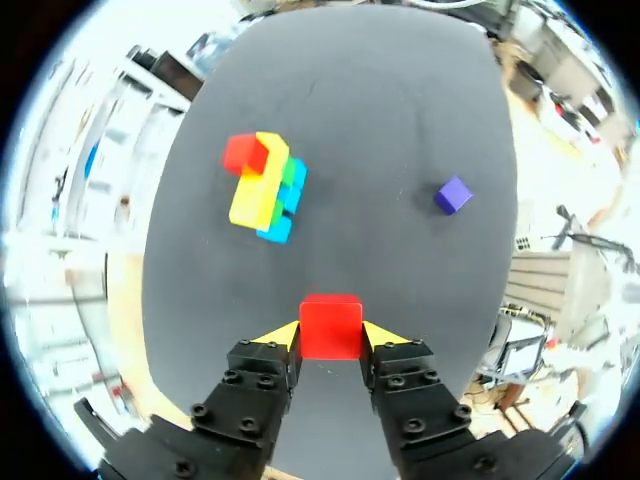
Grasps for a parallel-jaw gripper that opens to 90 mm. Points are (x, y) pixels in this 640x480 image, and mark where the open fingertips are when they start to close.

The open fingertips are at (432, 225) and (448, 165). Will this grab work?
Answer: Yes

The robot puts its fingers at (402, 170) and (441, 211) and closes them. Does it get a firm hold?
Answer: No

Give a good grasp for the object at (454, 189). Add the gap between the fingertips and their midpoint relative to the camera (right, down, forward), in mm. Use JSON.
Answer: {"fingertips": [[425, 206], [472, 190]], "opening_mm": 71, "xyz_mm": [145, -56, 220]}

